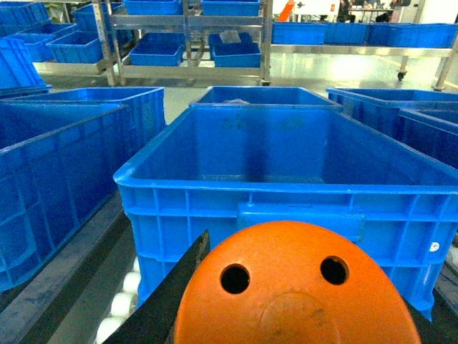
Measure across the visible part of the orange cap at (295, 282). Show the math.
Physical span ≈ 4.8 cm
Edge pixels: (188, 282), (391, 282)
Span in the image = 391 − 188 = 203 px
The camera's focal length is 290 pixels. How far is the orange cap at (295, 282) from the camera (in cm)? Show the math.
Distance = focal length × physical span / span in the image = 290 × 4.8 / 203 = 6.9 cm
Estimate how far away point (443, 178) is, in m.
0.277
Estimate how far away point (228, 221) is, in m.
0.250
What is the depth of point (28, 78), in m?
0.994
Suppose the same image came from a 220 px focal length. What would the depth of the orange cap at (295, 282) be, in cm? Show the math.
Distance = focal length × physical span / span in the image = 220 × 4.8 / 203 = 5.2 cm
